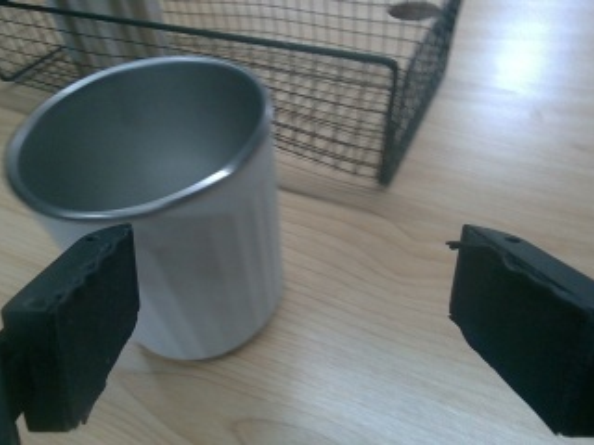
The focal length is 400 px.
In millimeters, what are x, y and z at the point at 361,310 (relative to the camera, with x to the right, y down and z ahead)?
(29, 41, 192)

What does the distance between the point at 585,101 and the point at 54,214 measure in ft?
1.093

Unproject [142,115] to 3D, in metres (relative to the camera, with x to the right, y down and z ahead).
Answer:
(-0.064, -0.044, 0.161)

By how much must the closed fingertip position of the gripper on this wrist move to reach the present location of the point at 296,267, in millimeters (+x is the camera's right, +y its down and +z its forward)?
(1, 15, 96)

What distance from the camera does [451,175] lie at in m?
0.250

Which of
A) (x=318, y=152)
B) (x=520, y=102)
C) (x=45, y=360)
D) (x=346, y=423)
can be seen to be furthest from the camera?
(x=520, y=102)

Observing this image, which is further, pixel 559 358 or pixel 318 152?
pixel 318 152

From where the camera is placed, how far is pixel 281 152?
27.2 cm

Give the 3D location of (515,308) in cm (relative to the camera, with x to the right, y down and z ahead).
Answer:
(3.9, 1.6, 7.7)

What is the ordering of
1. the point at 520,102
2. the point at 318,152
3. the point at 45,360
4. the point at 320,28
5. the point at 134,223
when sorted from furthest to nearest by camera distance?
the point at 320,28 → the point at 520,102 → the point at 318,152 → the point at 134,223 → the point at 45,360

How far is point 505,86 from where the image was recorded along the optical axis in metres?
0.311

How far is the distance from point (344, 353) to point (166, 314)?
0.081 metres

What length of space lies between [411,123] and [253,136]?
0.178 m

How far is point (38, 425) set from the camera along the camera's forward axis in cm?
6.1

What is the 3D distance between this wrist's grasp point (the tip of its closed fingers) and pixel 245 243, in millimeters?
26

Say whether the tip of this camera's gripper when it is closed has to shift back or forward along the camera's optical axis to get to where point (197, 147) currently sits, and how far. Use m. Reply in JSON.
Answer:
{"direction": "forward", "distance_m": 0.060}

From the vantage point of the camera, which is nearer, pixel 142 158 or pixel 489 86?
pixel 142 158

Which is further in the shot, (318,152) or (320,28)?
(320,28)

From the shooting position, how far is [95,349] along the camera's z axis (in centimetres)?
6.9

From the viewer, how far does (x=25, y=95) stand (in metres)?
0.348

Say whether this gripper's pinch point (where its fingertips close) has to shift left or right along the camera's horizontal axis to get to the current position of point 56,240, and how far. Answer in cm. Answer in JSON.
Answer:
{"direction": "left", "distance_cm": 6.3}

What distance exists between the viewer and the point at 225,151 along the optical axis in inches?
6.70

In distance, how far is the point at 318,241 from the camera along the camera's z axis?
22.0 cm

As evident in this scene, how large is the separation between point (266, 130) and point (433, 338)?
0.398 ft

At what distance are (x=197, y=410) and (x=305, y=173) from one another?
151 millimetres

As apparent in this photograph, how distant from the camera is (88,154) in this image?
15.2cm

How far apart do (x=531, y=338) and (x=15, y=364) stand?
0.278 feet
